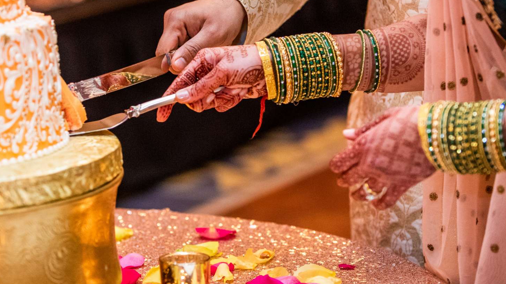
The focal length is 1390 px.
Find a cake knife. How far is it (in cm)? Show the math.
Location: (128, 114)
Opposite edges: (70, 134), (222, 86)
Span in the image = √((222 − 70)² + (134 − 86)²) = 159 px
True span ≈ 16.1 cm
Distance = focal length × true span ÷ span in the image = 1390 × 16.1 ÷ 159 = 140.7 cm
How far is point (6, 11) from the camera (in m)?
1.288
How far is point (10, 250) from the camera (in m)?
1.200
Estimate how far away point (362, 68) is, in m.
1.410
